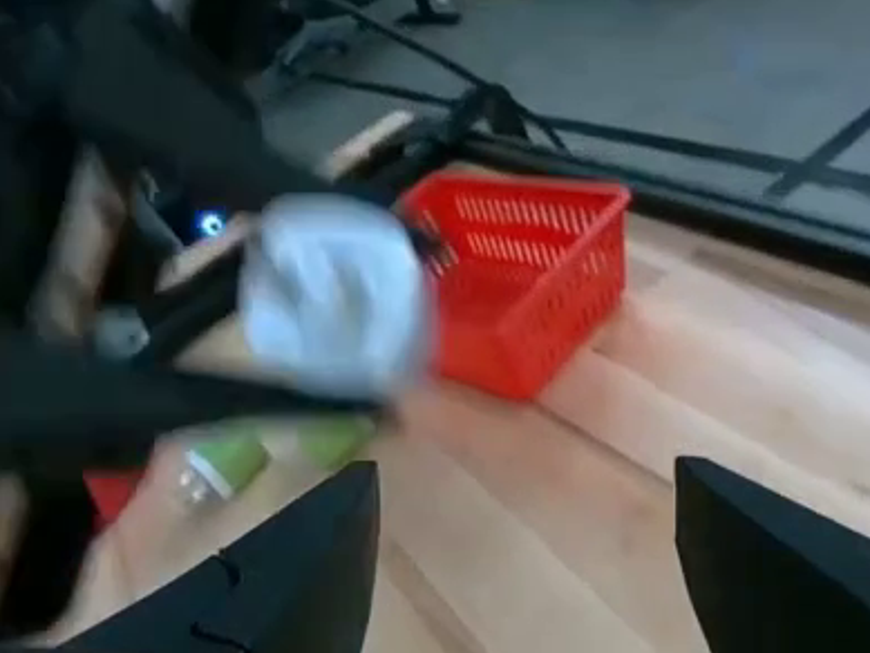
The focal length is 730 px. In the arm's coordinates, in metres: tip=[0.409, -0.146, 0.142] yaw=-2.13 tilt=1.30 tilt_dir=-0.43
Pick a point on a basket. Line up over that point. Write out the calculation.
Basket: at (533, 231)
Going straight down, the gripper lands: below the image
Offset right in the image ≈ -0.025 m
Offset up in the image ≈ 0.304 m
Image right, in the arm's axes = (cos(yaw), sin(yaw)) = (cos(-2.13), sin(-2.13)) = (-0.531, -0.848)
Image up, in the arm's axes = (-sin(yaw), cos(yaw)) = (0.848, -0.531)
Move = offset right × image right + offset up × image up = -0.025 × (-0.531, -0.848) + 0.304 × (0.848, -0.531) = (0.271, -0.140) m
New position = tip + move = (0.409, -0.146) + (0.271, -0.140) = (0.680, -0.286) m
Length of the move = √(0.271² + (-0.140)²) = 0.305 m
Lined up before the move (within 0.02 m)? 0.305 ≥ 0.02, so no
